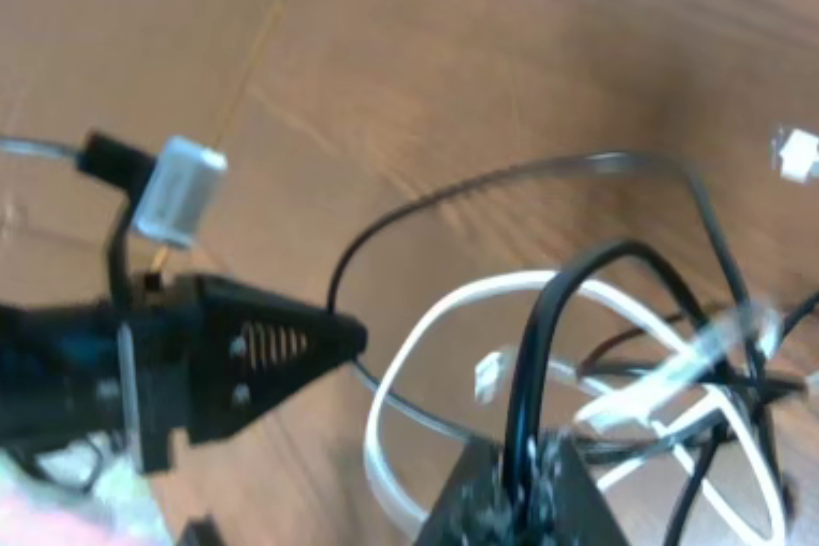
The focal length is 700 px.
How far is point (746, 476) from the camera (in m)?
0.361
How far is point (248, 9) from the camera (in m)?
0.877
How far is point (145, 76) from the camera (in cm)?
83.5
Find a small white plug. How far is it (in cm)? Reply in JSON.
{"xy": [800, 151], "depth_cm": 38.8}
